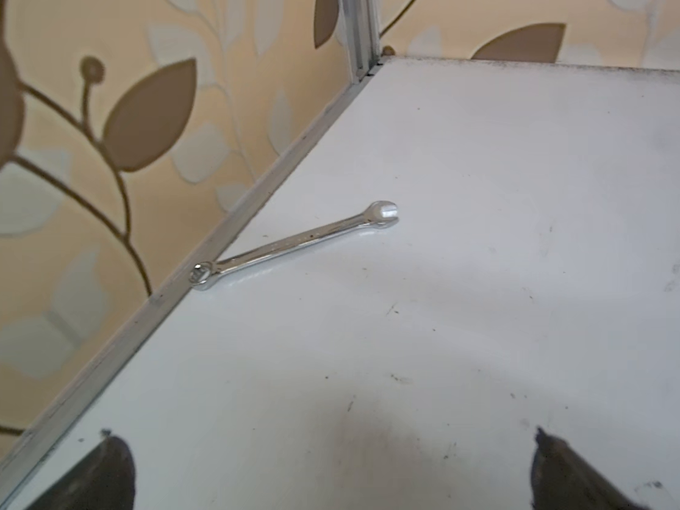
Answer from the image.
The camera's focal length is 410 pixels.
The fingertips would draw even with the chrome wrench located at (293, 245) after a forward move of 0.217 meters.
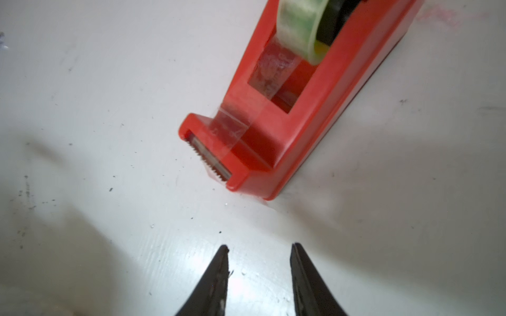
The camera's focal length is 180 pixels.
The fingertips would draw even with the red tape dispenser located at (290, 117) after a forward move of 0.031 meters.
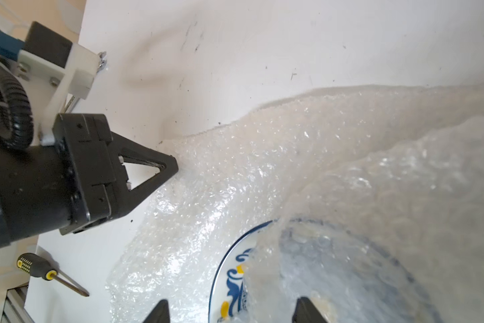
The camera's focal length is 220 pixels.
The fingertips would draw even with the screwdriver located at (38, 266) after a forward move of 0.211 meters.
